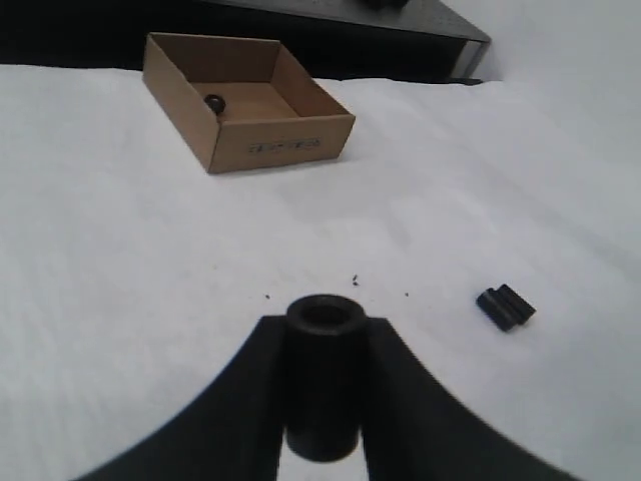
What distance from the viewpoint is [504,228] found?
1.694ft

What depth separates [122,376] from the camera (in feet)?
0.867

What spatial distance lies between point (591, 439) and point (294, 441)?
0.318 metres

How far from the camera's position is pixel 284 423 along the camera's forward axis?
112 millimetres

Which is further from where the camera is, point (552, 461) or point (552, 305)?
point (552, 305)

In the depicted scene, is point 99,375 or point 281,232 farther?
point 281,232

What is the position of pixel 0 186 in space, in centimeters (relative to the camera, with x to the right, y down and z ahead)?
(-21.3, -2.2, 33.2)

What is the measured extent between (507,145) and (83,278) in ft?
1.887

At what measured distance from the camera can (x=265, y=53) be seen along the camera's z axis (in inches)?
21.61

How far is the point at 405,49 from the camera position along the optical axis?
2.549ft

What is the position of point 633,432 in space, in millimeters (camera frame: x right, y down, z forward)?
(227, 155, 362)

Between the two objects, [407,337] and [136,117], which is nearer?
[407,337]

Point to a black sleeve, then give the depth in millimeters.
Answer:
[323, 381], 104 millimeters

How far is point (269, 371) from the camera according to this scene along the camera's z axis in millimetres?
89

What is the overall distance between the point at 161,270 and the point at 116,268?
0.089 feet

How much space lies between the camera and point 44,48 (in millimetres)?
461

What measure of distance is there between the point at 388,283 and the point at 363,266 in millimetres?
24

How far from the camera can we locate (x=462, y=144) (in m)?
0.644
